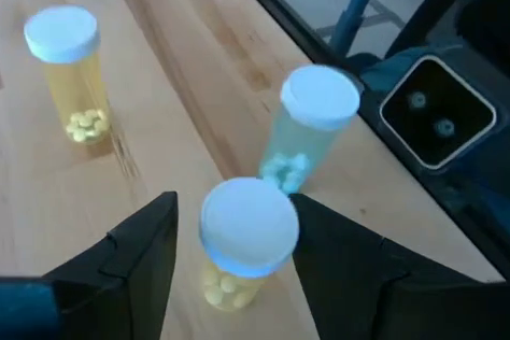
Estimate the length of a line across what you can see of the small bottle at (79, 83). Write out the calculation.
Actual size ≈ 6.5 cm
Edge pixels: (52, 6), (100, 139)
Apparent size = sqrt((100 - 52)^2 + (139 - 6)^2) = 141 px
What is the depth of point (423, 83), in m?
0.162
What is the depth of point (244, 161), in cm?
17.9
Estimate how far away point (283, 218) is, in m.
0.091
